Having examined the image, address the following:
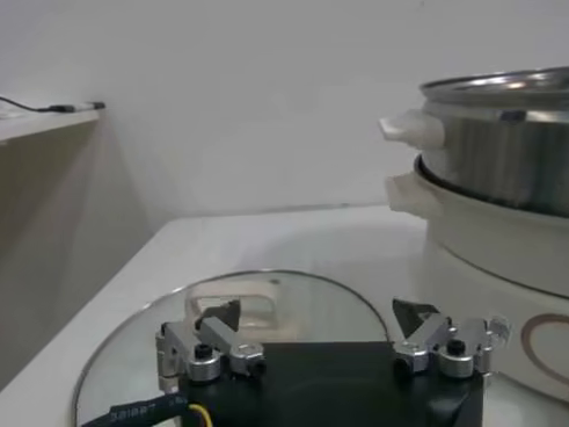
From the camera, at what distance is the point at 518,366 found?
270mm

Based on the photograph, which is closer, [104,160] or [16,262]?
[104,160]

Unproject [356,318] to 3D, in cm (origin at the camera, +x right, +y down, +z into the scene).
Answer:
(7.3, 10.6, 38.3)

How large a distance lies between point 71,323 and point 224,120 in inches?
15.18

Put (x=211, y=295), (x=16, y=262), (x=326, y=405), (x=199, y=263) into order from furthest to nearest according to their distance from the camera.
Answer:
(x=16, y=262)
(x=199, y=263)
(x=211, y=295)
(x=326, y=405)

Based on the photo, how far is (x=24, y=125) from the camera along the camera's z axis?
0.52 metres

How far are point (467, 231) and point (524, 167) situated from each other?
6.8 centimetres

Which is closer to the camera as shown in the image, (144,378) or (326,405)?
(326,405)

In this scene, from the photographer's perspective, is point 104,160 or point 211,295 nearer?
point 211,295

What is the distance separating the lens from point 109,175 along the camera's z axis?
0.71 m

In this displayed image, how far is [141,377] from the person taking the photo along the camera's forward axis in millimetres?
342

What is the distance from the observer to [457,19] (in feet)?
1.88

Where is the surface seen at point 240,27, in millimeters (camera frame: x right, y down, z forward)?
(-69, -293, 604)

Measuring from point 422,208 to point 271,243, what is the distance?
30.1 centimetres

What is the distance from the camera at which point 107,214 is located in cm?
73.4

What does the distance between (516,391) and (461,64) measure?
19.63 inches

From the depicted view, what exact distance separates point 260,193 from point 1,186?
488 mm

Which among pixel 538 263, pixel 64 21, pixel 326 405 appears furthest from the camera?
pixel 64 21

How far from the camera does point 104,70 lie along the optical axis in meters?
0.64

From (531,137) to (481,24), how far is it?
45.5 cm

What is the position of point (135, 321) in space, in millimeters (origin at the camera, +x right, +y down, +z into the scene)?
(-165, 119, 423)

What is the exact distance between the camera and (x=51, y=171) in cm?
71.1

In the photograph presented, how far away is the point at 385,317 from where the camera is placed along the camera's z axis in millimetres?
384
